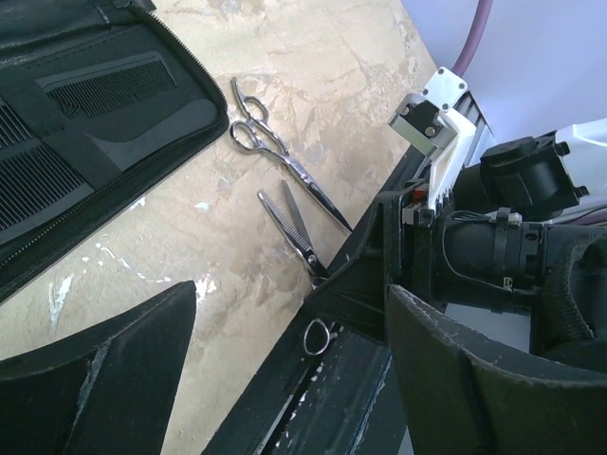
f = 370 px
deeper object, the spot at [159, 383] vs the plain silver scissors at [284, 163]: The plain silver scissors at [284, 163].
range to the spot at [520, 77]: 61.5 centimetres.
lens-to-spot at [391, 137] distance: 45.3 centimetres.
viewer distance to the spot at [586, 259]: 18.2 centimetres.
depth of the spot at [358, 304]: 25.5 centimetres.
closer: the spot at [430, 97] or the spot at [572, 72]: The spot at [430, 97].
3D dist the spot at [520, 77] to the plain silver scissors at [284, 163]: 52.0 centimetres.
